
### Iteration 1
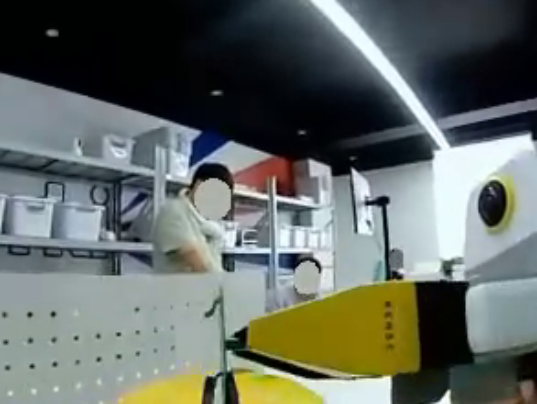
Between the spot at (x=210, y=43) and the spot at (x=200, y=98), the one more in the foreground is the spot at (x=210, y=43).
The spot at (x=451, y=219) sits 5.4 m from the camera.
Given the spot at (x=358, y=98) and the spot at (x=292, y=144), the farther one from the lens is the spot at (x=292, y=144).
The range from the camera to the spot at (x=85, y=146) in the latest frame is 2.9 m.

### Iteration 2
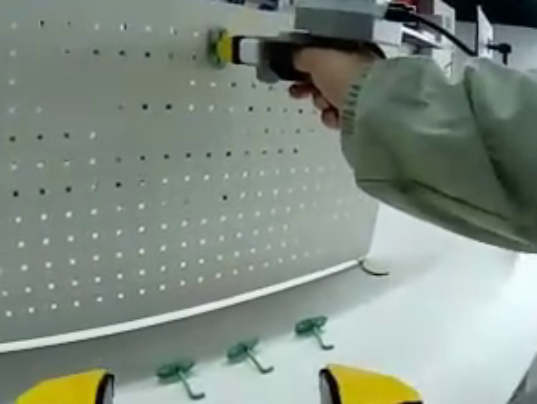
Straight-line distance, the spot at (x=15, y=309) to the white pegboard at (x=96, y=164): 0.2 m.
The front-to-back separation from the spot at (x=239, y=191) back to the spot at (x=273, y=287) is 0.1 m.

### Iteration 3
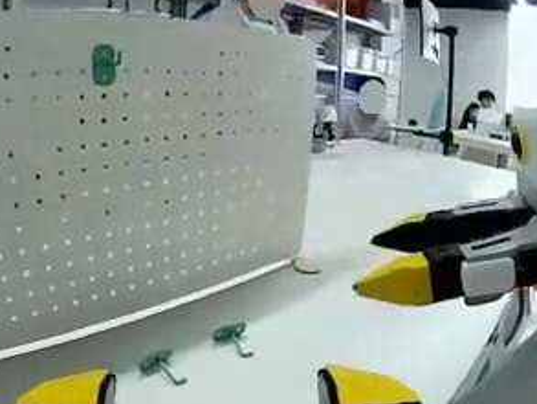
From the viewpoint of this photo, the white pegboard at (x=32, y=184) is 0.3 m away.

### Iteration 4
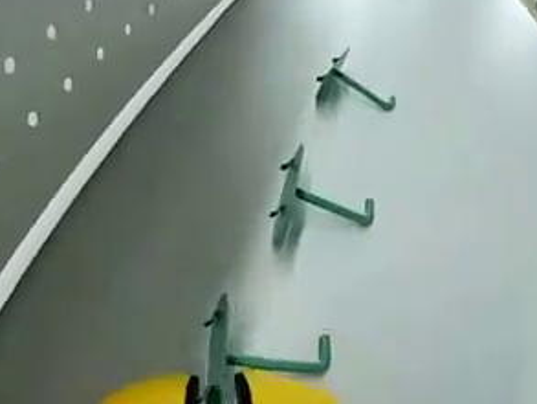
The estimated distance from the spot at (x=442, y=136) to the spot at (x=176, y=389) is 0.2 m.

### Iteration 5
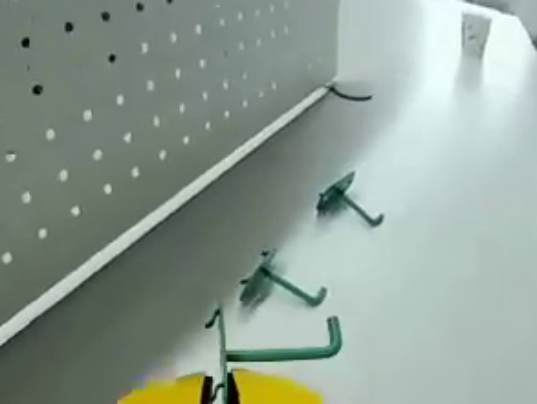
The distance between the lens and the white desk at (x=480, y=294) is 0.2 m.
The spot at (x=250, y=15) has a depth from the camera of 0.3 m.
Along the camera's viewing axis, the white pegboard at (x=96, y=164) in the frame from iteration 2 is 0.3 m out.
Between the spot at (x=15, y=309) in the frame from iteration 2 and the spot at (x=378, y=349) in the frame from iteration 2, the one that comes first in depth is the spot at (x=15, y=309) in the frame from iteration 2.
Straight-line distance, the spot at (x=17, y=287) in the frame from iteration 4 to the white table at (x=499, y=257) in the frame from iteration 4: 0.2 m.
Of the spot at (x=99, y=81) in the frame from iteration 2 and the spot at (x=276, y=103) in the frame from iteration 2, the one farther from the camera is the spot at (x=276, y=103) in the frame from iteration 2.
